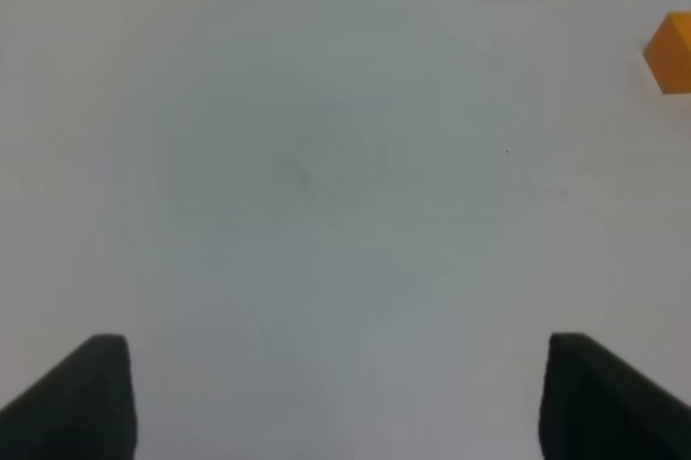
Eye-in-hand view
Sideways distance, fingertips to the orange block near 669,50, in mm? right 225 mm
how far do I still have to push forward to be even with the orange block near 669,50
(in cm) around 36.2 cm
